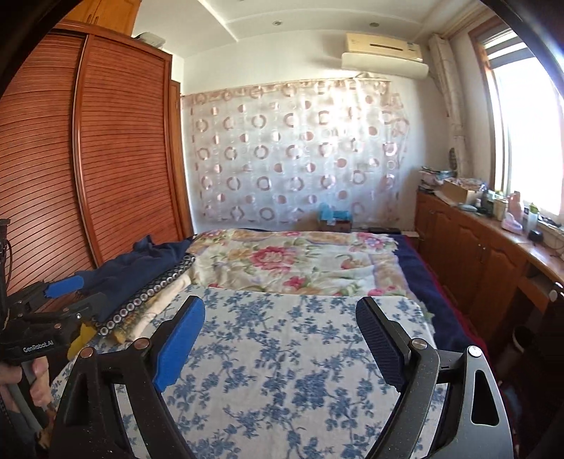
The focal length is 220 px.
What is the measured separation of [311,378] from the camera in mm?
296

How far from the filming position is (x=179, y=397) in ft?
0.833

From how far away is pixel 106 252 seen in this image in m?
0.757

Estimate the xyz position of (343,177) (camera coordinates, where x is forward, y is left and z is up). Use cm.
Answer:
(196.9, -60.5, 60.0)

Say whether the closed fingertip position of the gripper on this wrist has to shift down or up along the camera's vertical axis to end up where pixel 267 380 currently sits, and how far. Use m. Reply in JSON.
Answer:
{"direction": "down", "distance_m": 0.186}

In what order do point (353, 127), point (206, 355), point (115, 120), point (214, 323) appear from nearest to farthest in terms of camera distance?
point (206, 355) → point (214, 323) → point (115, 120) → point (353, 127)

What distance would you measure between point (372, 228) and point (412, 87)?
1.547 metres

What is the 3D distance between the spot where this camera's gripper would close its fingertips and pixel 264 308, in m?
0.355

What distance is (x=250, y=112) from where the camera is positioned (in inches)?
73.03

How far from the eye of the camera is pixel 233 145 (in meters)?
2.009

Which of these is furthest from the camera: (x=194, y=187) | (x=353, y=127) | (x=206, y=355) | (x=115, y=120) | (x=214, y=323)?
(x=194, y=187)

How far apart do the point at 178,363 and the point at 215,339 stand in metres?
0.342

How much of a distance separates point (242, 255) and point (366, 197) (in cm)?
136.5

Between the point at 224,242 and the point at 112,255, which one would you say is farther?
the point at 224,242

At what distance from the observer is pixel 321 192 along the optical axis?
6.777ft

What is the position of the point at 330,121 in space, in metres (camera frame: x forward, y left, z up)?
(1.783, -0.469, 1.105)

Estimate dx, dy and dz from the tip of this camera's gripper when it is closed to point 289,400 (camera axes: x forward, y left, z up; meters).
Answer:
(0.130, -0.013, -0.199)

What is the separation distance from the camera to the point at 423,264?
1.060 metres

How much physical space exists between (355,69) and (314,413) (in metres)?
2.345

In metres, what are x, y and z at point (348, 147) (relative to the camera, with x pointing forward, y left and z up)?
(1.851, -0.640, 0.866)

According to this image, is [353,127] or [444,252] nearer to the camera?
[444,252]

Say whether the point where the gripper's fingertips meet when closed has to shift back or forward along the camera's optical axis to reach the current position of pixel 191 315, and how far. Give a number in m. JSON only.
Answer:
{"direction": "back", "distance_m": 0.027}

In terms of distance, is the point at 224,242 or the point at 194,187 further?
the point at 194,187

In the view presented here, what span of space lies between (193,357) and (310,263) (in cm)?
90.5

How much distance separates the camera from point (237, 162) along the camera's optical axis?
2.069 m

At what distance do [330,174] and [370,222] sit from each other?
0.621 m

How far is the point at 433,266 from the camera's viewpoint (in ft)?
5.031
